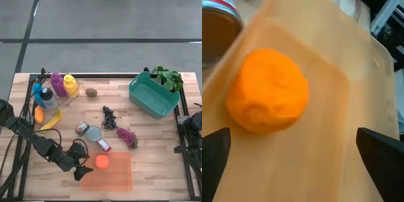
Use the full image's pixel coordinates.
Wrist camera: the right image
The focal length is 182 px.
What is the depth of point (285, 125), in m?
0.150
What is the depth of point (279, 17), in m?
0.264
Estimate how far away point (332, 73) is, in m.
0.288
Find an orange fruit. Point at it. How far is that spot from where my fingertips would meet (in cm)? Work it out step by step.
Where the fingertips would meet: at (294, 134), depth: about 11.0 cm
Orange fruit: at (267, 91), depth: about 14.3 cm
Forward = object depth - fingertip depth = 14.3 - 11.0 = 3.3 cm
Right of the fingertips: about -1.8 cm
Down from the fingertips: about -2.8 cm
Total distance = sqrt(forward^2 + right^2 + down^2) = sqrt(3.3^2 + (-1.8)^2 + (-2.8)^2) = 4.7 cm
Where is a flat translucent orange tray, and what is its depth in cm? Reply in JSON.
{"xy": [332, 139], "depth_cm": 23.1}
